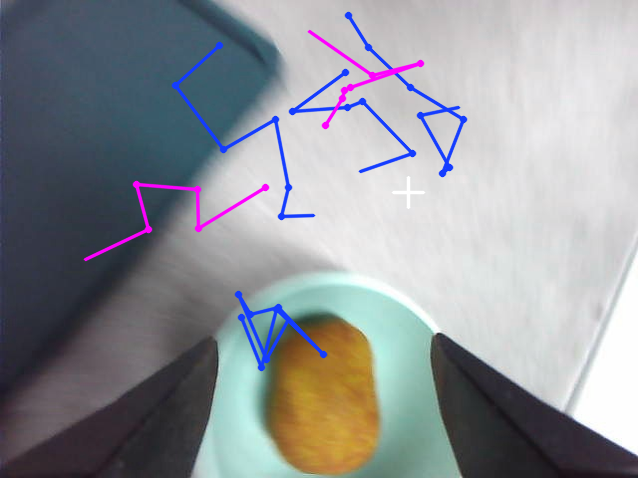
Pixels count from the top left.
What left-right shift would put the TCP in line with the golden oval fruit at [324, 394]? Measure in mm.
2 millimeters to the left
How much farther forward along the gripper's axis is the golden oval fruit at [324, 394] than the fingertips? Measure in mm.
60 millimeters
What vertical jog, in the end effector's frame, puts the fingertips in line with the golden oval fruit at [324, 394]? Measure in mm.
64 millimeters down
